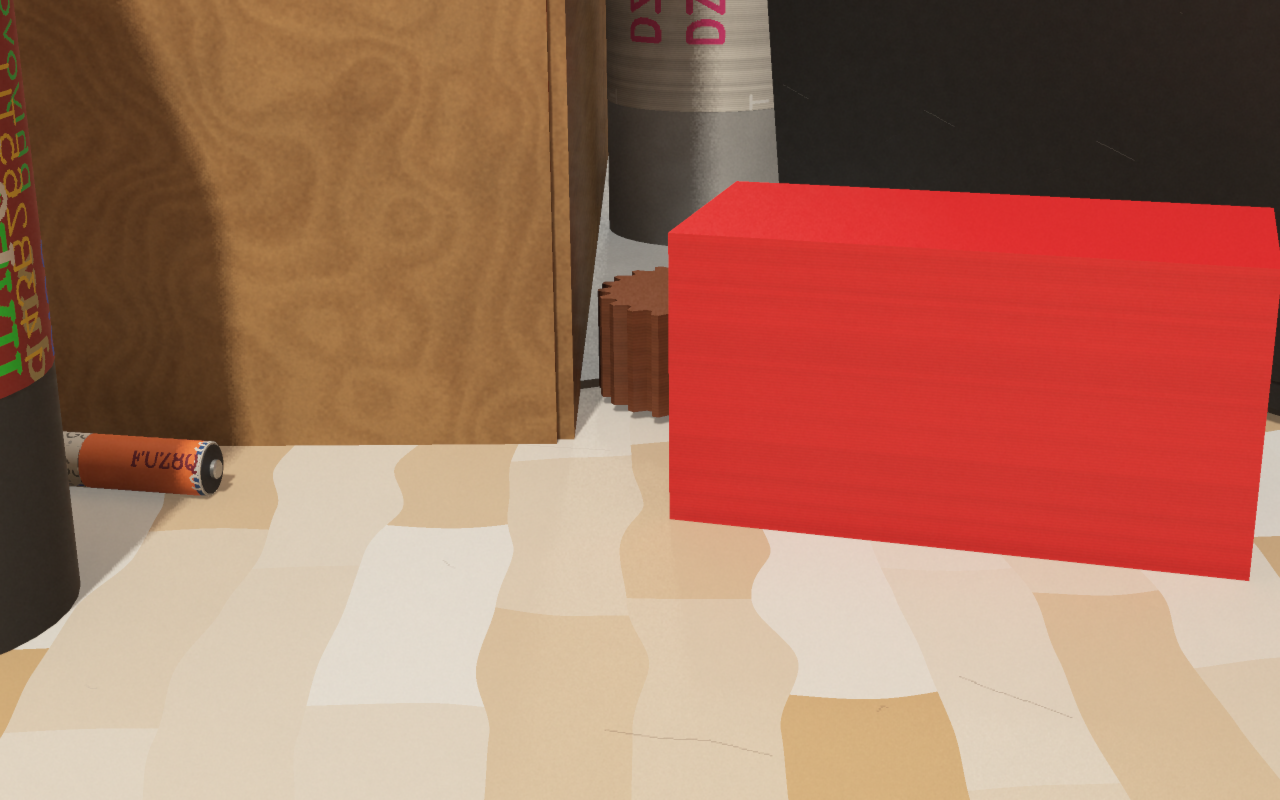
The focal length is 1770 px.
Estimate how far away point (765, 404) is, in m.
0.312
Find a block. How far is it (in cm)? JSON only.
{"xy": [975, 371], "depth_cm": 29.9}
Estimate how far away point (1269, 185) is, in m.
0.355
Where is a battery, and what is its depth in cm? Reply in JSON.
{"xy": [143, 463], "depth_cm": 33.4}
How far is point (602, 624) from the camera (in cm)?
28.2
